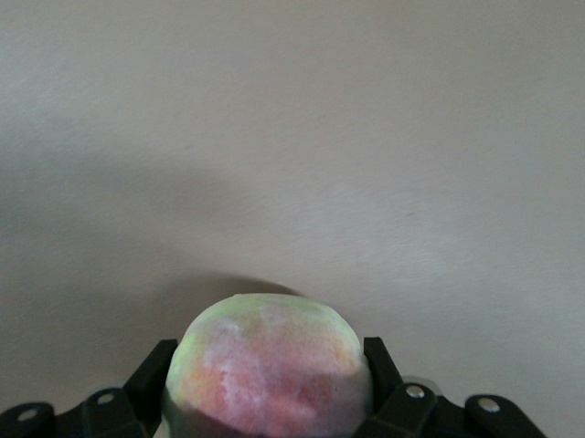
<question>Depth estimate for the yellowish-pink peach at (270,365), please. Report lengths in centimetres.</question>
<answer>11.8</answer>
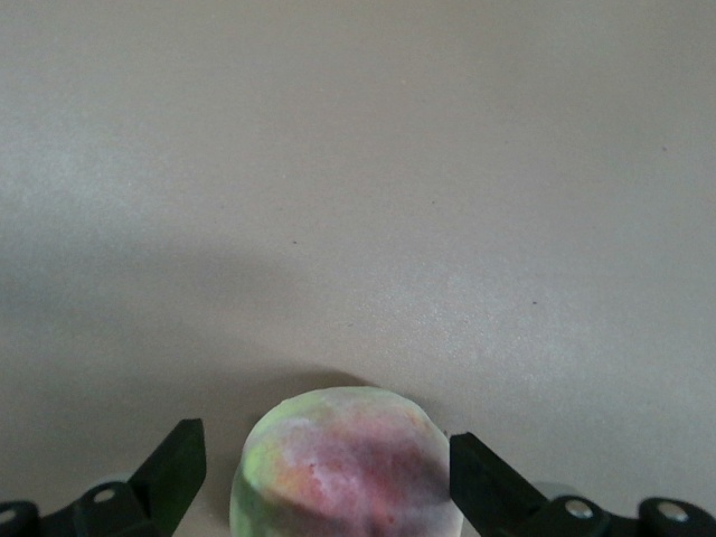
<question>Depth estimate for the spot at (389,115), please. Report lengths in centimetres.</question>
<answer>19.4</answer>
